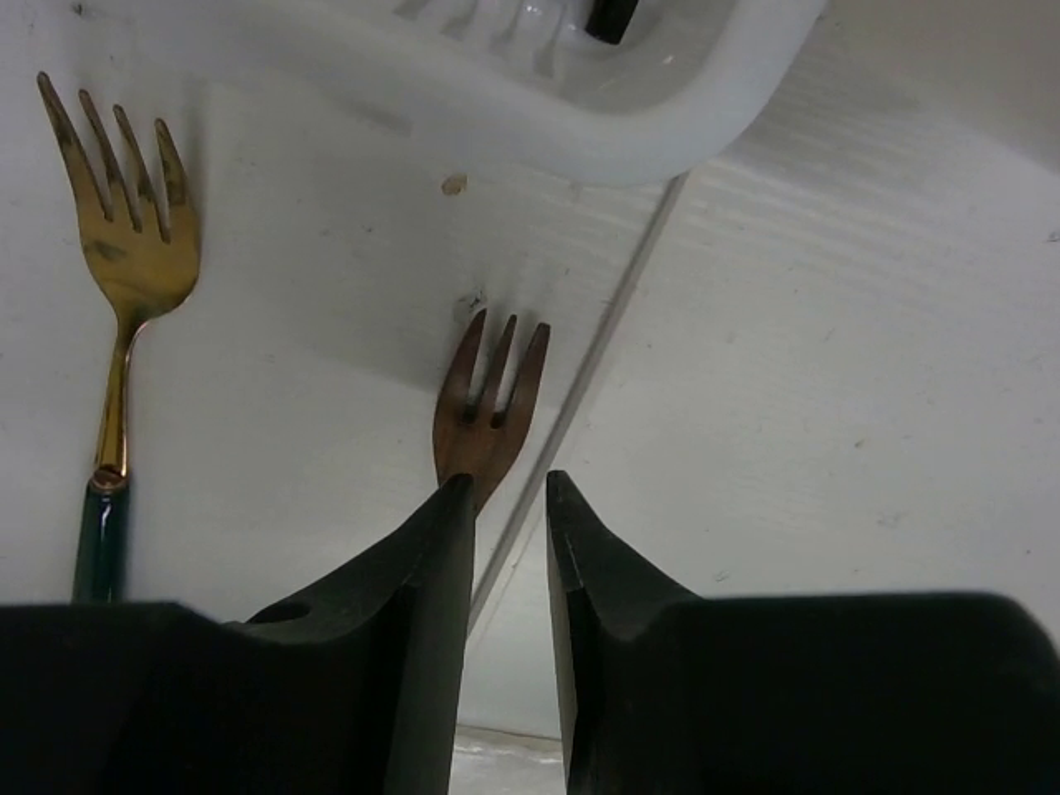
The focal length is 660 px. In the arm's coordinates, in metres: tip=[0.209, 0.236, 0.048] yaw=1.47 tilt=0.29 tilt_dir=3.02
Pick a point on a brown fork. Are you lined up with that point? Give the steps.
Brown fork: at (481, 438)
Going straight down, the gripper lands at: (511, 432)
Error right in the picture ≈ -0.008 m
Error up in the picture ≈ -0.002 m
Picture right, in the arm's axes = (cos(yaw), sin(yaw)) = (cos(1.47), sin(1.47)) = (0.101, 0.995)
Picture up, in the arm's axes = (-sin(yaw), cos(yaw)) = (-0.995, 0.101)
Move = error right · picture right + error up · picture up = -0.008 · (0.101, 0.995) + (-0.002) · (-0.995, 0.101) = (0.001, -0.008) m
New position = tip + move = (0.209, 0.236) + (0.001, -0.008) = (0.210, 0.228) m
Distance to move = √(0.001² + (-0.008)²) = 0.008 m
Lined up (within 0.02 m)? 0.008 < 0.02, so yes
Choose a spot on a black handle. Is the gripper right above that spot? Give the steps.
Black handle: at (105, 517)
Going straight down, the gripper lands at: (511, 432)
Error right in the picture ≈ -0.115 m
Error up in the picture ≈ -0.027 m
Picture right, in the arm's axes = (cos(yaw), sin(yaw)) = (cos(1.47), sin(1.47)) = (0.101, 0.995)
Picture up, in the arm's axes = (-sin(yaw), cos(yaw)) = (-0.995, 0.101)
Move = error right · picture right + error up · picture up = -0.115 · (0.101, 0.995) + (-0.027) · (-0.995, 0.101) = (0.015, -0.117) m
New position = tip + move = (0.209, 0.236) + (0.015, -0.117) = (0.224, 0.119) m
Distance to move = √(0.015² + (-0.117)²) = 0.118 m
Lined up (within 0.02 m)? 0.118 ≥ 0.02, so no
